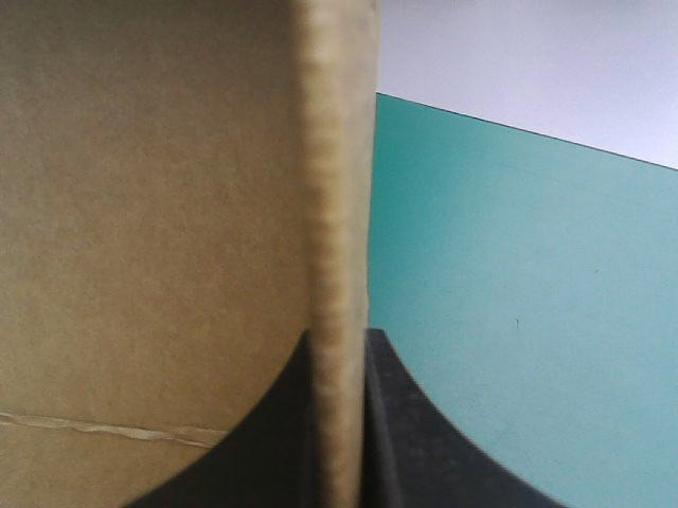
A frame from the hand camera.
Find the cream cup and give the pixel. no cream cup in view
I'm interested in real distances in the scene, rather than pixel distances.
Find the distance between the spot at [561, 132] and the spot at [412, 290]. 0.237 metres
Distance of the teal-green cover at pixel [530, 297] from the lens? 0.473 metres
